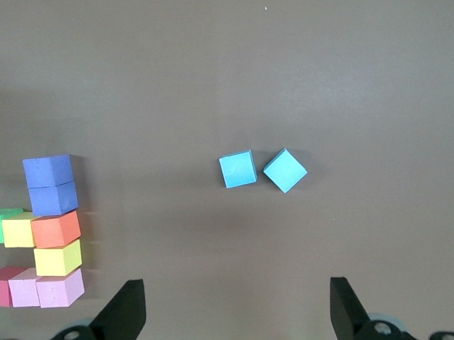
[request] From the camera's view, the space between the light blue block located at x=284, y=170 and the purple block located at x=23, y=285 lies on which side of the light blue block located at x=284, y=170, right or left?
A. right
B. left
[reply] B.
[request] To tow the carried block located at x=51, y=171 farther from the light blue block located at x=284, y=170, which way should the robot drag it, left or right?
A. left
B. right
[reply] A.
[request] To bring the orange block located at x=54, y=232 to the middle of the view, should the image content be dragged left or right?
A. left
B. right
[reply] B.
